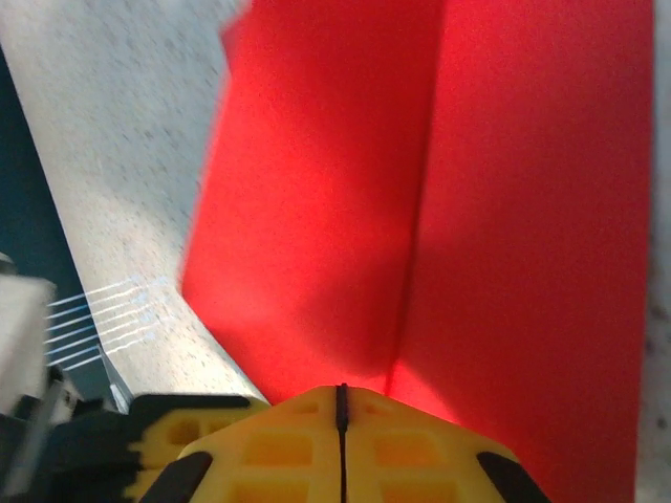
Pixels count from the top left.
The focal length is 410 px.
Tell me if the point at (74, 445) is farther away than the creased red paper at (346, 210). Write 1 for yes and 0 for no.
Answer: 1
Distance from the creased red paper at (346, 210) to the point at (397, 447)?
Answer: 4 centimeters.
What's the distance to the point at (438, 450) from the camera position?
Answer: 6 centimeters.
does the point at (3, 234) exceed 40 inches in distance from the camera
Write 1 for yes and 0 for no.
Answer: 0
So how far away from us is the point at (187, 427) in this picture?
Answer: 13 centimeters.
